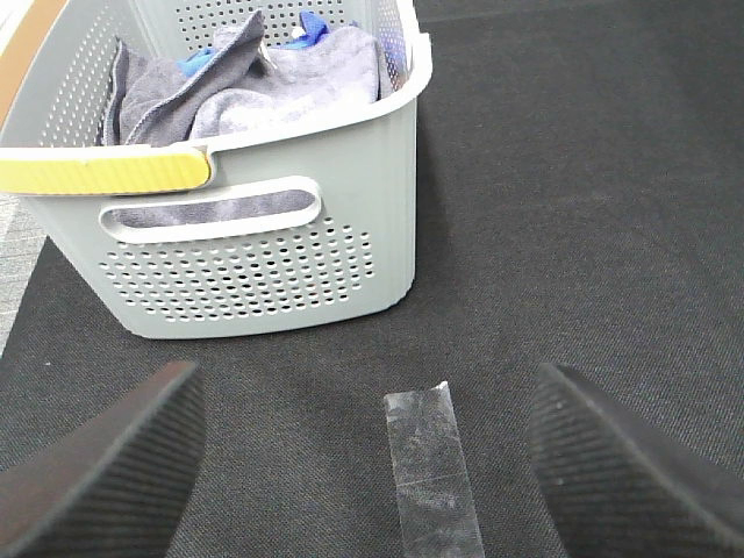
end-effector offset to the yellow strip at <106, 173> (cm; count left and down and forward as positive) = (12.8, -0.8, 18.2)
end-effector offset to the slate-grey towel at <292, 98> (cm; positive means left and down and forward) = (5.8, -2.4, 38.8)
